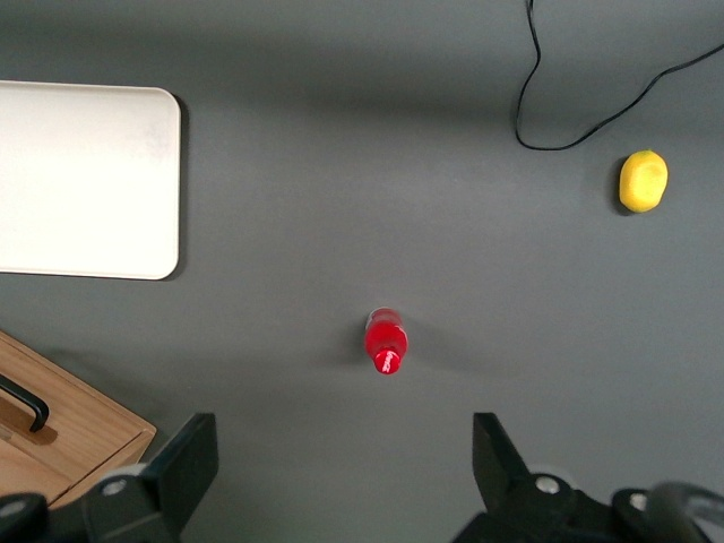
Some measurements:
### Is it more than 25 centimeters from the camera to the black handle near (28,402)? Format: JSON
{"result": true}

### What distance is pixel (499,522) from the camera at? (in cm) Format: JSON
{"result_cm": 8.1}

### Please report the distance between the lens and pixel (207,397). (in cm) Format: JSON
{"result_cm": 64.8}

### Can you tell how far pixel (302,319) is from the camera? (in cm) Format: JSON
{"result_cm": 63.6}

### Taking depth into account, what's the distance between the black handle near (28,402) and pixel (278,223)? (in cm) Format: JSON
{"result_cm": 37.2}

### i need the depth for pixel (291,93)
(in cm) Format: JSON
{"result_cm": 60.8}

